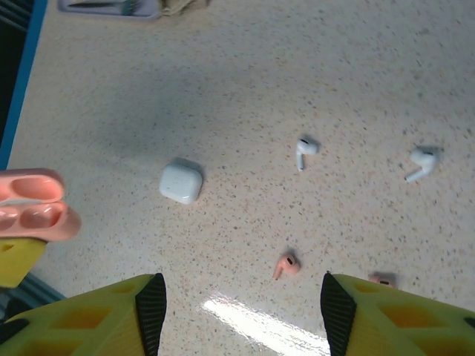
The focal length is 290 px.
If the right half of the photo were blacked out, could you still see the pink case located at 48,220?
Yes.

Is the gripper's horizontal pixel coordinate smaller or larger than the white earbud located at 306,147's, when x is measured from the left edge of the camera image?
Smaller.

To bring the white earbud located at 306,147 within the gripper's grasp, should the gripper travel toward the camera image's right side?
Yes.

